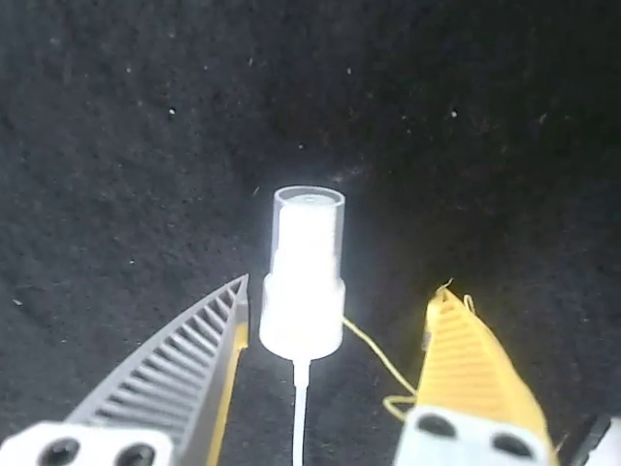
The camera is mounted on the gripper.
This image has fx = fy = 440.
The surface at (194, 99): more than 7.4 centimetres from the lens or not?
Answer: Yes.
The surface at (249, 443): more than 7.9 centimetres from the lens or not?
Answer: Yes.
The surface at (215, 158): more than 16 centimetres from the lens or not?
Answer: No.
